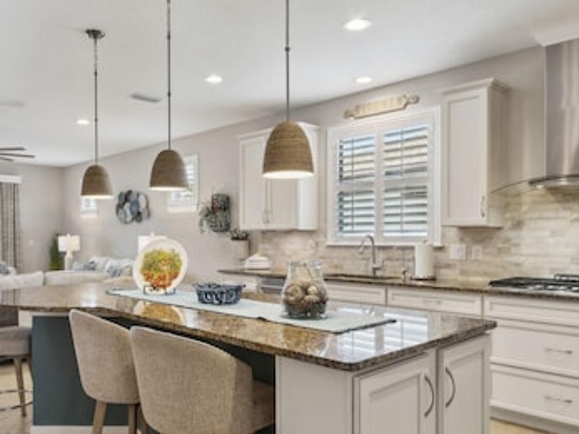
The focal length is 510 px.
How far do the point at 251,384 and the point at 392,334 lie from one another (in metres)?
0.55

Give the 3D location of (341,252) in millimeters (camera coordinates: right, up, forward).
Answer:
(495, -365, 5132)

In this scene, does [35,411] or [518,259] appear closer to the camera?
[35,411]

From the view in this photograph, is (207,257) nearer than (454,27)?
No

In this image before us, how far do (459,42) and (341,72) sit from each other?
0.97 m

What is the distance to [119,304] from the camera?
2.63 metres

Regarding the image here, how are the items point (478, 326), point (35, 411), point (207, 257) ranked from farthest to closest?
point (207, 257) > point (35, 411) > point (478, 326)

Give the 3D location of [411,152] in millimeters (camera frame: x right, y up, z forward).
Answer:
(1034, 545, 4592)

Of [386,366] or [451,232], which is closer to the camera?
[386,366]

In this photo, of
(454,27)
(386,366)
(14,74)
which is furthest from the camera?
(14,74)

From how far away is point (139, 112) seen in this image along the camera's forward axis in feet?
18.7

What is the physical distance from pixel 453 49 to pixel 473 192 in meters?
1.07

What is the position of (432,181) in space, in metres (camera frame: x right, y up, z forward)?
(1.18, 0.29, 4.45)

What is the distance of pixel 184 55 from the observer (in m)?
3.96

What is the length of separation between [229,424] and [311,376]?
0.39m

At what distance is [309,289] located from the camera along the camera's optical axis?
2144 millimetres

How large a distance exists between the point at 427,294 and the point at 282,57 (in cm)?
210

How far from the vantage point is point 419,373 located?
179 cm

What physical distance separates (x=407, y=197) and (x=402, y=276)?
72 cm

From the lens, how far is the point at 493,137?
13.1ft

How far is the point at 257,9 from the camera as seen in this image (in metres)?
3.20

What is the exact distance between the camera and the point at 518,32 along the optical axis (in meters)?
3.71

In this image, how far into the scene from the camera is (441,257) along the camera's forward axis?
443 cm
